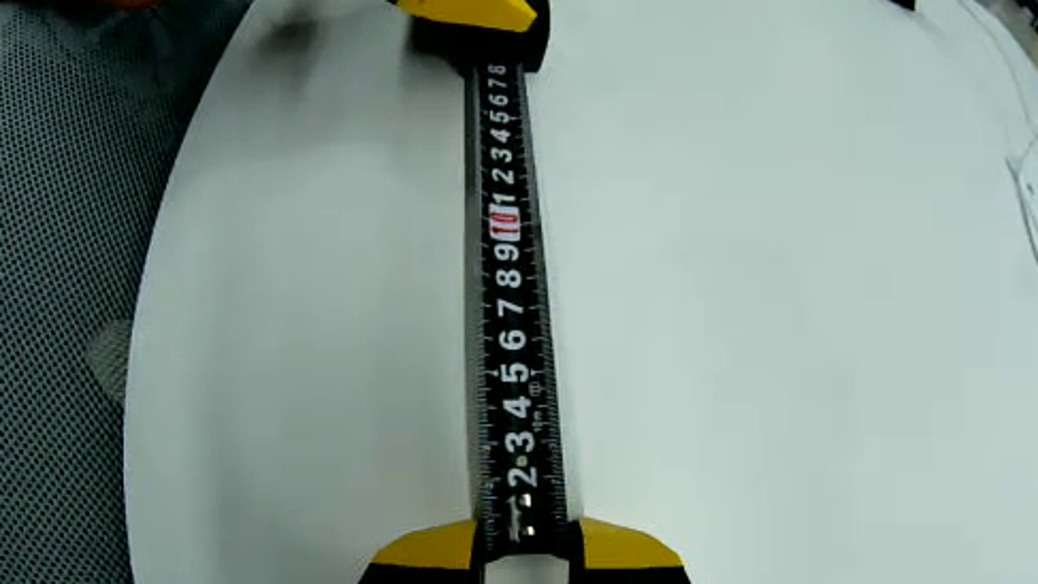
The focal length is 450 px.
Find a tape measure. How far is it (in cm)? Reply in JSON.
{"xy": [519, 459], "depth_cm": 11.0}
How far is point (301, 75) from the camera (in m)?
0.190
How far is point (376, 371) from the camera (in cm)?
14.0
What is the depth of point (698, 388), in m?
0.137
